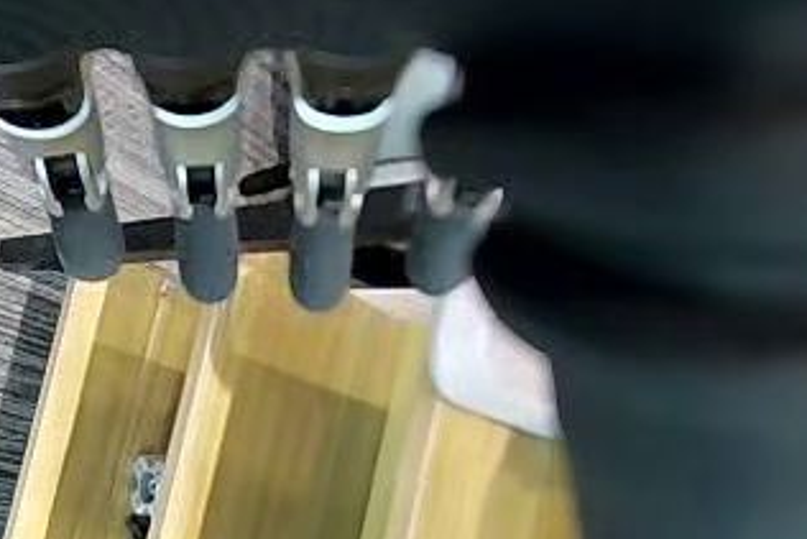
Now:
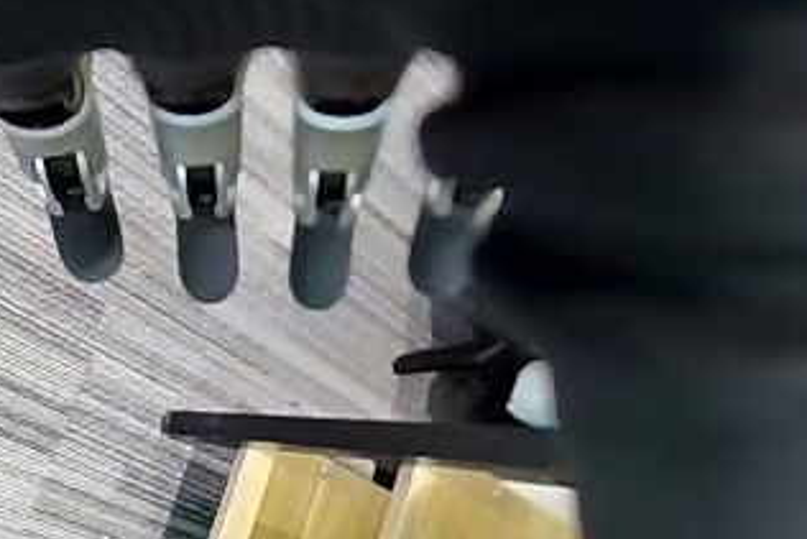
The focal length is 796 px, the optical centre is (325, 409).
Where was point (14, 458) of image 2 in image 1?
out of view
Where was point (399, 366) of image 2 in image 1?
[250, 191]
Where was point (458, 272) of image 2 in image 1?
on the gripper
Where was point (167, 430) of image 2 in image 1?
out of view
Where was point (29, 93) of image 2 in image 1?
on the gripper
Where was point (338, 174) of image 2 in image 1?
on the gripper
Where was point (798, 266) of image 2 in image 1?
on the gripper
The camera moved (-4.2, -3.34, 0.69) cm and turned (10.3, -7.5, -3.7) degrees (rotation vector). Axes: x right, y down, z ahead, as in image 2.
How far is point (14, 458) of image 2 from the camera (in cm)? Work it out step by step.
Same point in image 1: out of view, so can't triangulate
Depth by eye ≈ 66.5 cm
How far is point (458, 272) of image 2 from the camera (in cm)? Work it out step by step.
Same point in image 1: it moves with the camera, so can't triangulate
Depth by eye ≈ 14.6 cm
